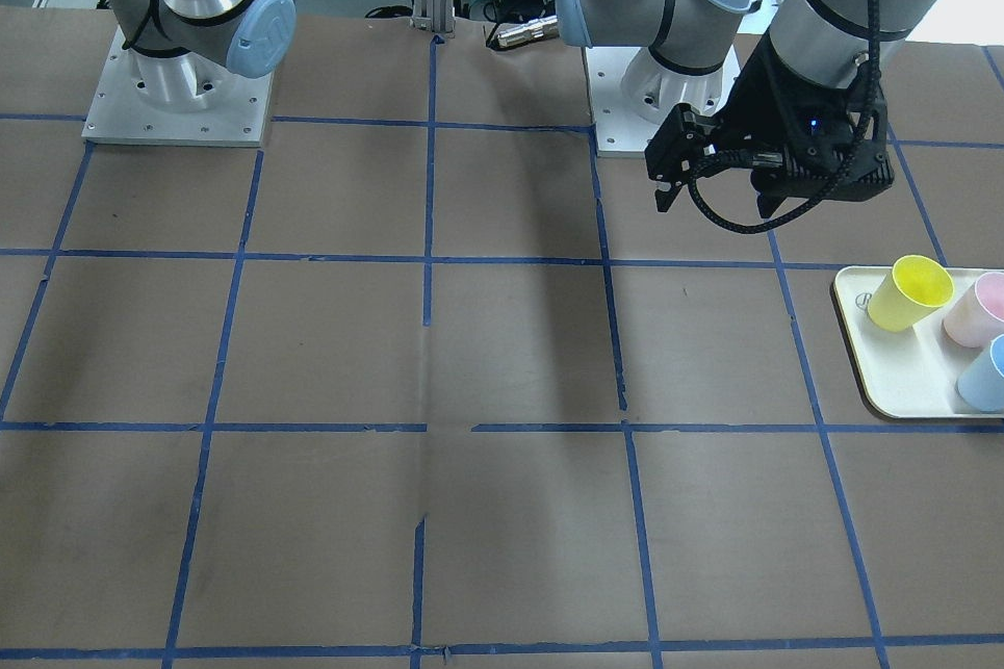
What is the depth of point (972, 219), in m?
1.046
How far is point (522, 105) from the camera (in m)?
1.110
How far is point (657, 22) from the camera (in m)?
0.948
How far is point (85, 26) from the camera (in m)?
1.161
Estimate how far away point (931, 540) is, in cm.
81.6
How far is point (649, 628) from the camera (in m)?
0.755
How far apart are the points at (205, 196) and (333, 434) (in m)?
0.404
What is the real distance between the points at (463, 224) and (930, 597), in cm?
70.2
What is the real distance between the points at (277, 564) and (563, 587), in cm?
30.5
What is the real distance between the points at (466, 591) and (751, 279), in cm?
55.5
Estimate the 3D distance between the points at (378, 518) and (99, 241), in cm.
52.9
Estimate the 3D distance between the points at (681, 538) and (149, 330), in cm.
68.2
